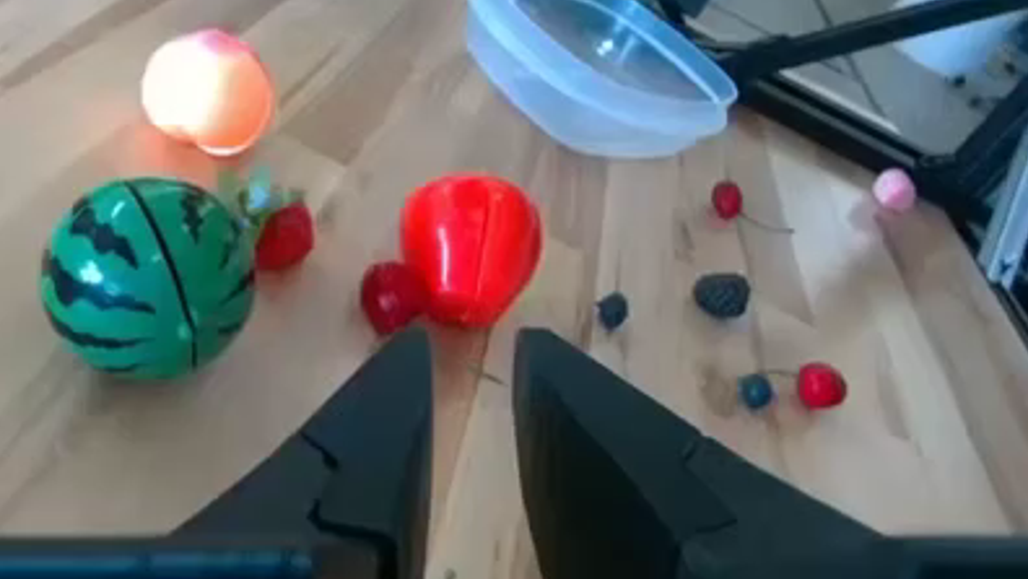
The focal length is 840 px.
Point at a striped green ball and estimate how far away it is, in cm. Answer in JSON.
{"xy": [149, 260], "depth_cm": 22.7}
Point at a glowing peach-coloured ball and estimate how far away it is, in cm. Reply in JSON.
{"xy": [206, 86], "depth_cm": 33.8}
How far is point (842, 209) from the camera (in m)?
0.617
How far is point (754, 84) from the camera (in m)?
0.703
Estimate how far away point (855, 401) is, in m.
0.420
